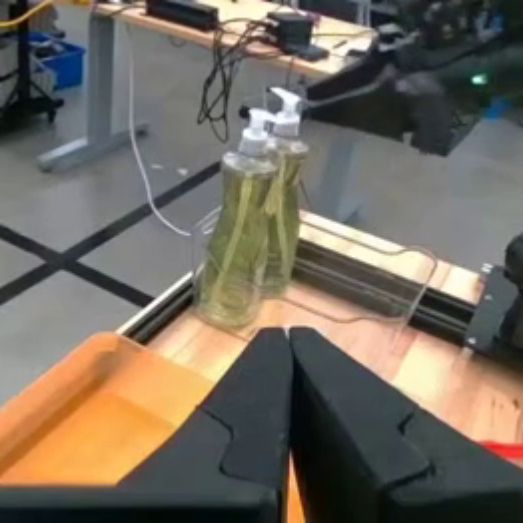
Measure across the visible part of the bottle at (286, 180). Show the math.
True size ~ 25.5 cm
Opposite edges: (281, 295), (291, 91)
Size in the image = sqrt((291 - 281)**2 + (295 - 91)**2) = 204 px
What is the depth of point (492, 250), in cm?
274.8
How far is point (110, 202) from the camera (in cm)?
270.3
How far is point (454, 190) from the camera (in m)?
3.218
